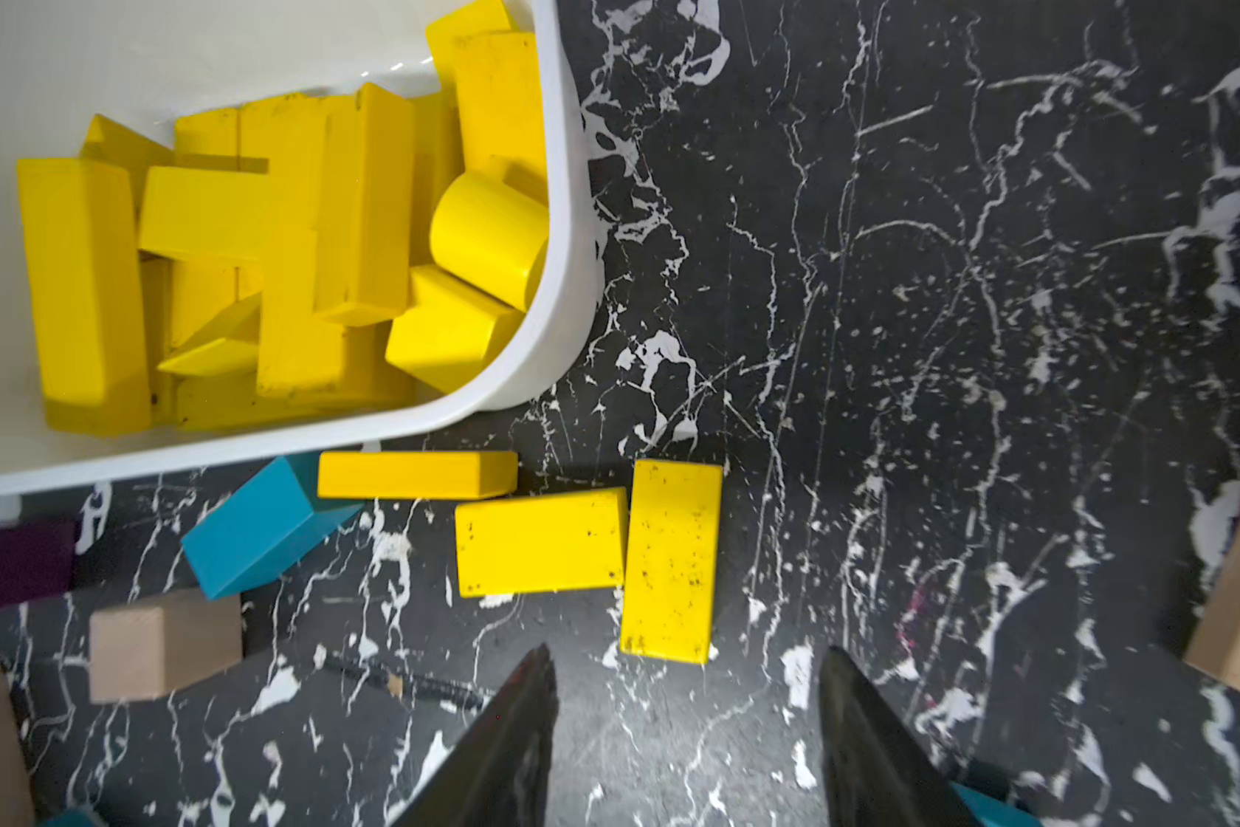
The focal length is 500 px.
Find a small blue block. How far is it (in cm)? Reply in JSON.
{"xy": [273, 520], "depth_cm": 17.4}
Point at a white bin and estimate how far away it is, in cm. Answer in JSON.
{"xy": [145, 31], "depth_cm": 16.3}
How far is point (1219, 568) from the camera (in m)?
0.159
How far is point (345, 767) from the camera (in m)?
0.190
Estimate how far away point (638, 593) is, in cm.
16.6
